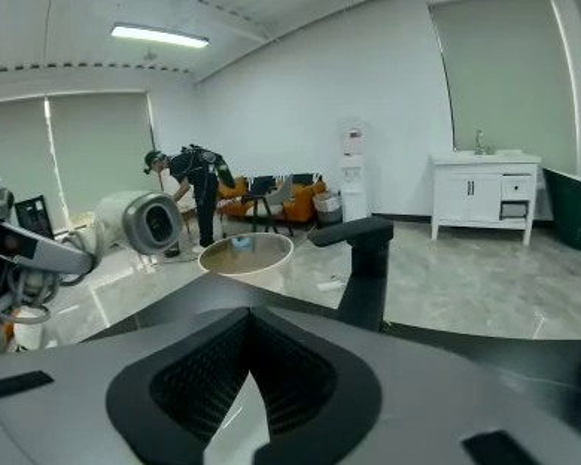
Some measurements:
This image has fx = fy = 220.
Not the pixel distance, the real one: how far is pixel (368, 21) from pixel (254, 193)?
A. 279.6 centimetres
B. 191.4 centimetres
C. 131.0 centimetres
A
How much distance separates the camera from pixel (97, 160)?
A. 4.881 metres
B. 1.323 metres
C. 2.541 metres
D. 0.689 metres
C
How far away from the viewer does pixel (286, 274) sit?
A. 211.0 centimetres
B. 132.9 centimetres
B
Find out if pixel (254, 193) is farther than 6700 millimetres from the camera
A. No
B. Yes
A
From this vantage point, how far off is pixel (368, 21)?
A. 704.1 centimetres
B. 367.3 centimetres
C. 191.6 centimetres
C
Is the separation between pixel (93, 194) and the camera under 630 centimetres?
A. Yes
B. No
A
